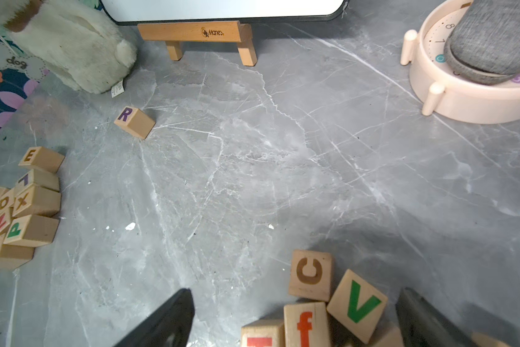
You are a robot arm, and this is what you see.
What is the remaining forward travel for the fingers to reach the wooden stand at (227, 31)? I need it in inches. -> 9.9 inches
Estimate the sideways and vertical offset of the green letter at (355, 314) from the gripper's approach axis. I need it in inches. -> right 1.7 inches, then down 1.7 inches
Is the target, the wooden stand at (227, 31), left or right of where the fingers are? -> left
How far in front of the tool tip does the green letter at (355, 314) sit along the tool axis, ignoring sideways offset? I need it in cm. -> 2.3 centimetres
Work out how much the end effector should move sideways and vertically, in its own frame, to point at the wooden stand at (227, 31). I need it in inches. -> left 3.2 inches, then up 5.1 inches
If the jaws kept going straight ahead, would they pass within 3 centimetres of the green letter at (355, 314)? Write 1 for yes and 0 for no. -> 0
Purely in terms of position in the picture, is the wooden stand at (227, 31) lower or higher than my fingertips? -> higher
